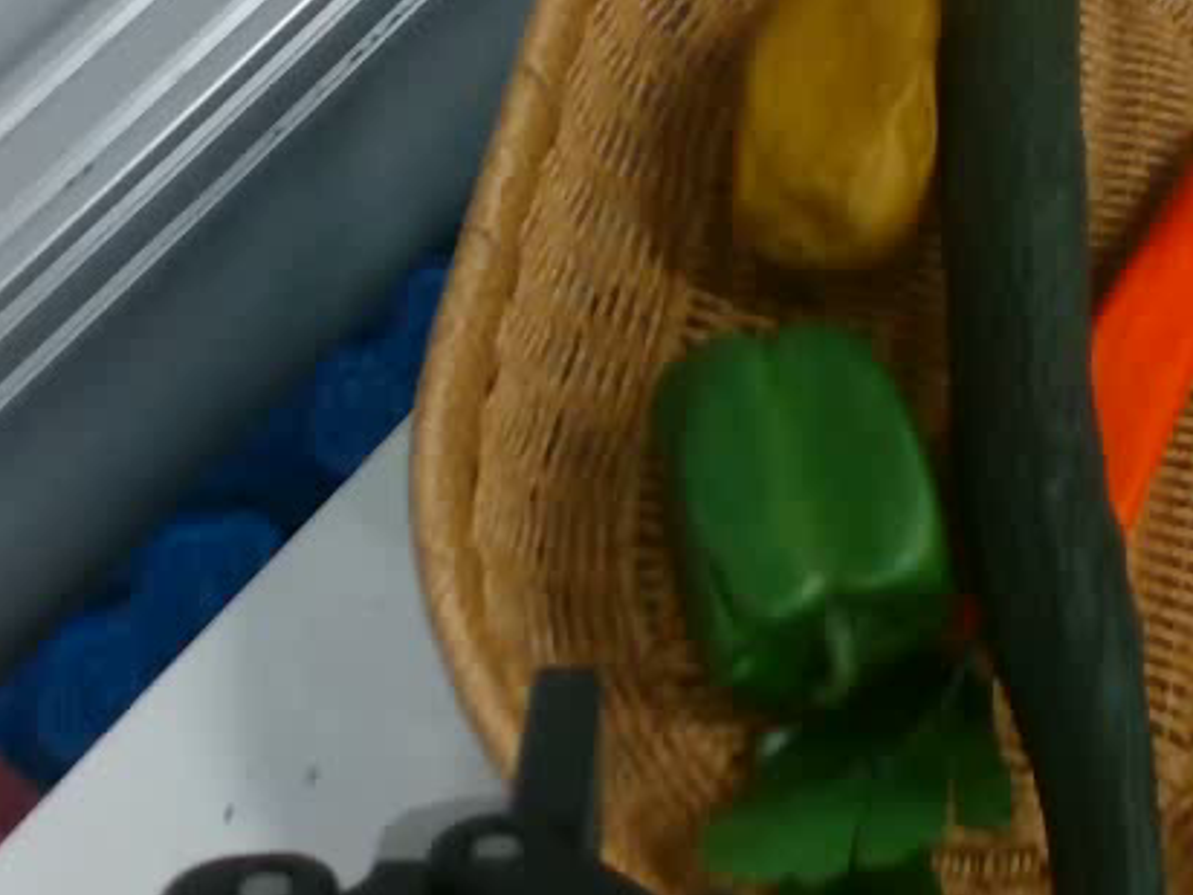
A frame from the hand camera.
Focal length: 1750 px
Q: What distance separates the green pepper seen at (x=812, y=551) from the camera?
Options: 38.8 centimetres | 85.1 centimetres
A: 38.8 centimetres
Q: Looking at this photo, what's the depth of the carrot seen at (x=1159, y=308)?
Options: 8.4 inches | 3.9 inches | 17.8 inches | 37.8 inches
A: 17.8 inches
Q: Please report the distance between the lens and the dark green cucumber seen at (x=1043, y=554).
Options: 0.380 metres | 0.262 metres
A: 0.380 metres
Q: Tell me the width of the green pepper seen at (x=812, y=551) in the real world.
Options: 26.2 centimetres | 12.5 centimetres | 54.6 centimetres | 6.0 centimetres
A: 6.0 centimetres
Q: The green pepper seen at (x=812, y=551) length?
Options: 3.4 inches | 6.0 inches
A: 3.4 inches
